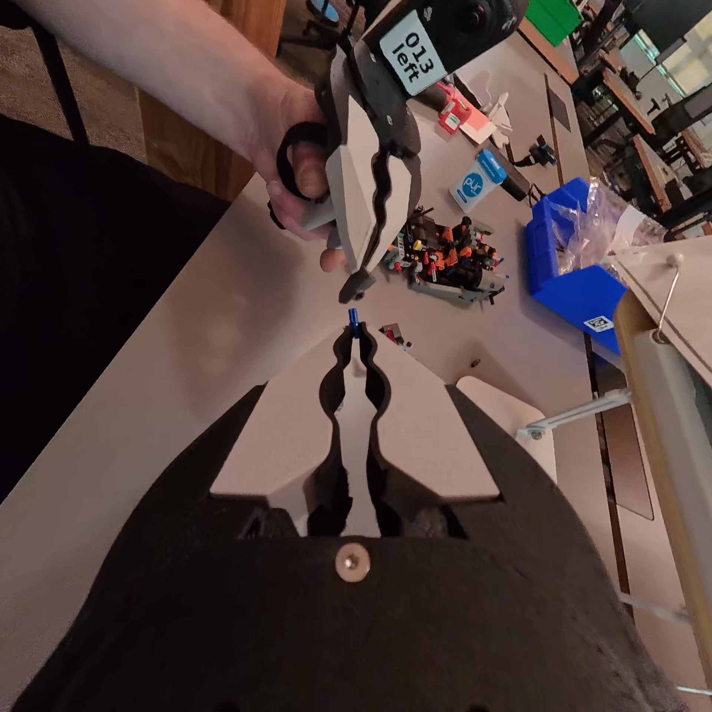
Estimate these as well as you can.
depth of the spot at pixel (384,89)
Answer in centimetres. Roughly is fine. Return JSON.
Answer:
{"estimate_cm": 19}
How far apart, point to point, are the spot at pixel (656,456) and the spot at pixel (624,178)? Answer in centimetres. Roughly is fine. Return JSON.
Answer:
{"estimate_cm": 434}
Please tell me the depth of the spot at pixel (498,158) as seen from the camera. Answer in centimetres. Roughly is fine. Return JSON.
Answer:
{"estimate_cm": 60}
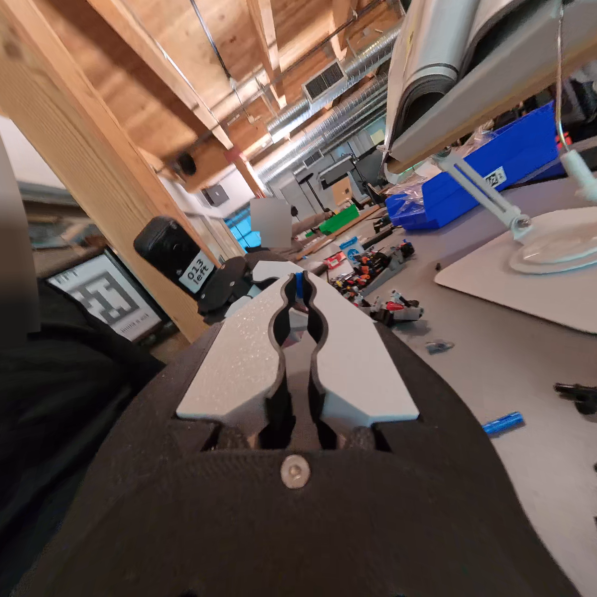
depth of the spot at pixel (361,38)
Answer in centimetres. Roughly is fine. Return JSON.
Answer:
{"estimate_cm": 404}
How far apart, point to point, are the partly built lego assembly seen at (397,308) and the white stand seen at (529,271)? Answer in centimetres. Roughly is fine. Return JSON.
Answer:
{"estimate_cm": 12}
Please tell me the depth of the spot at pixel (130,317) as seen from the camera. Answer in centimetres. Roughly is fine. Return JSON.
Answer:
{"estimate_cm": 81}
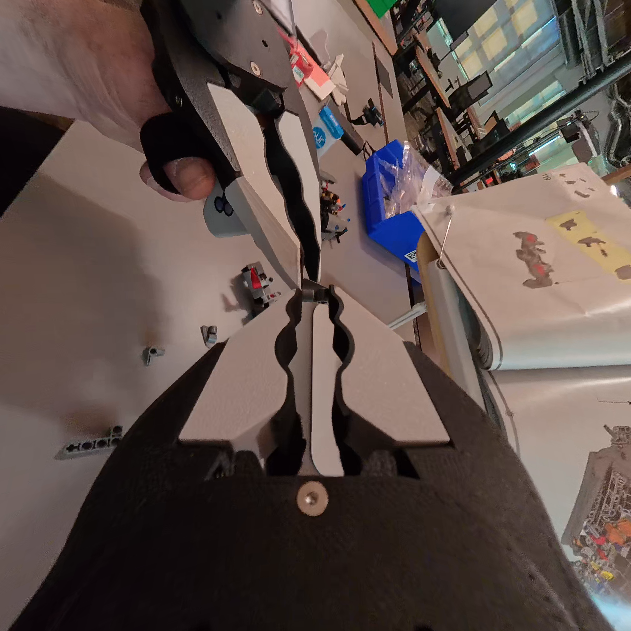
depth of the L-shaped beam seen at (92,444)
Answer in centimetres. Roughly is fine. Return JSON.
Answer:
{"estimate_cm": 18}
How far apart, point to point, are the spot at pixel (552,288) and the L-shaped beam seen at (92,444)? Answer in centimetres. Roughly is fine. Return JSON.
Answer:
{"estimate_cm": 38}
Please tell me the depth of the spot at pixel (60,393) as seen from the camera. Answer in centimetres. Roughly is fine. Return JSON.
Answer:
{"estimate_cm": 19}
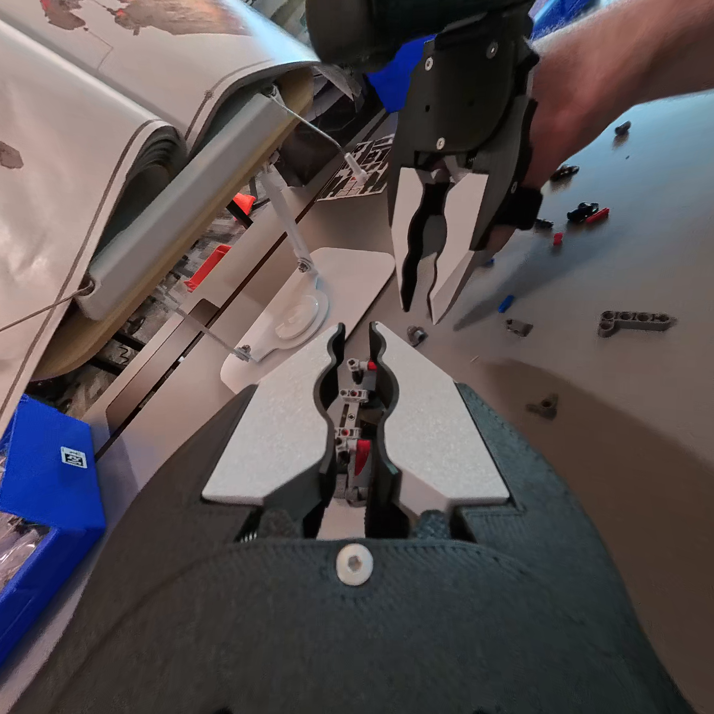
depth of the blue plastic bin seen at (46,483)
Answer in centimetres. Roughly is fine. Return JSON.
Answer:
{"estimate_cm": 33}
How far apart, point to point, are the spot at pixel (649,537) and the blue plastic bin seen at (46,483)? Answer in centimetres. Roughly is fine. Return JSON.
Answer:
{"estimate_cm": 52}
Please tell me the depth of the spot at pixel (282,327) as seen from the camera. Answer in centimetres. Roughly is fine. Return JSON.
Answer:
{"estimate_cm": 35}
